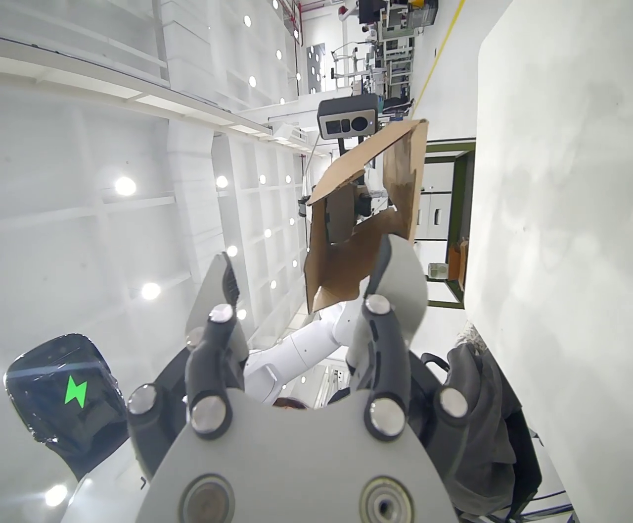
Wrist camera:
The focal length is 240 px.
Taking depth into account, the spot at pixel (474,259) and the spot at pixel (306,52) are 5.63 m apart.
Of the spot at pixel (181,310) and the spot at pixel (81,93), the one sitting further away is the spot at pixel (181,310).
With the spot at pixel (203,45) set to zero depth, the spot at pixel (306,52) sits at 1.14 m.
The camera's distance to the spot at pixel (291,122) comes out to 4.05 m.
From the lens, the spot at pixel (474,259) is about 0.49 m away.
Along the camera's viewing axis, the spot at pixel (227,188) is 4.24 m out.
